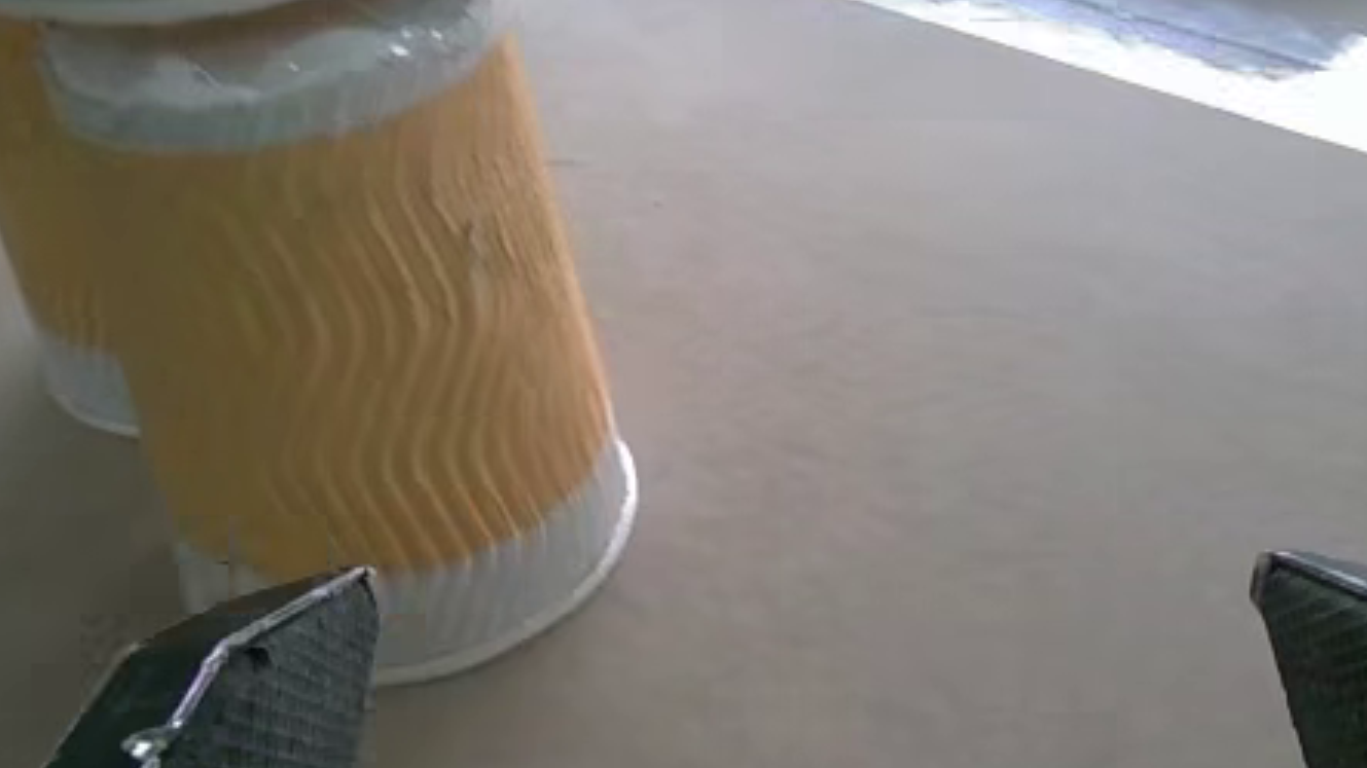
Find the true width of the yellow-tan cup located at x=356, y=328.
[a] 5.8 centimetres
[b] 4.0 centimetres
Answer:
a
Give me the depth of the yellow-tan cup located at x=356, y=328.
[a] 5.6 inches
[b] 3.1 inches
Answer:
a
